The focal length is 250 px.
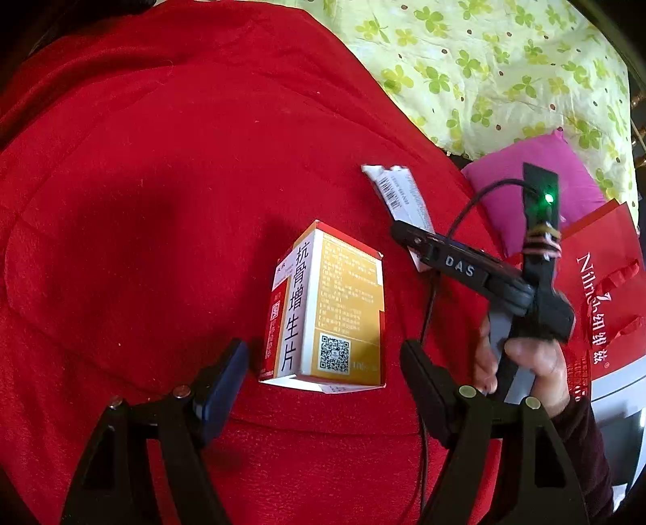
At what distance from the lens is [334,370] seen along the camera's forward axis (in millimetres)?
92

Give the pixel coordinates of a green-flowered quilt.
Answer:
[484,61]

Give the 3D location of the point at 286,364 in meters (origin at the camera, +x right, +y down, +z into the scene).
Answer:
(-0.014, 0.035, 0.096)

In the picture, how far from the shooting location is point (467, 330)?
0.234 metres

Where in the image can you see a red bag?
(605, 291)

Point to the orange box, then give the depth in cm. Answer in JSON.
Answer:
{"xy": [327, 319], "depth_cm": 10.1}

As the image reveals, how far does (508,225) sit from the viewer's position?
438 millimetres

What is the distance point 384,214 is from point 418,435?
20.4 cm

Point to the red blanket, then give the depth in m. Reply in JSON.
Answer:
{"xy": [161, 202], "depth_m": 0.125}

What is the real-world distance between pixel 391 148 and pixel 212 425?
373 millimetres

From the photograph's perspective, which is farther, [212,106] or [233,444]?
[212,106]

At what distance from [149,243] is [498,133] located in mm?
890

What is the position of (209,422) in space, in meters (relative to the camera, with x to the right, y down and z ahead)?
(-0.037, 0.047, 0.064)

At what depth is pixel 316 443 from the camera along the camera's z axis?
0.119 meters

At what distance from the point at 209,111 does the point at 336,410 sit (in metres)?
0.262

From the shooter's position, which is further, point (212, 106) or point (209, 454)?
point (212, 106)

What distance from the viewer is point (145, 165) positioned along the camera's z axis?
12.6 centimetres

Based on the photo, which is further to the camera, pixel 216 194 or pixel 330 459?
pixel 216 194

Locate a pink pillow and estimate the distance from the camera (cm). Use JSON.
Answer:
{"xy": [500, 173], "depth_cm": 45.8}

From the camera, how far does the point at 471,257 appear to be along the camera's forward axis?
5.48 inches

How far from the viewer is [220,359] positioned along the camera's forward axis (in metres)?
0.091

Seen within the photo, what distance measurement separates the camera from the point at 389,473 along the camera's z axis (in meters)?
0.129
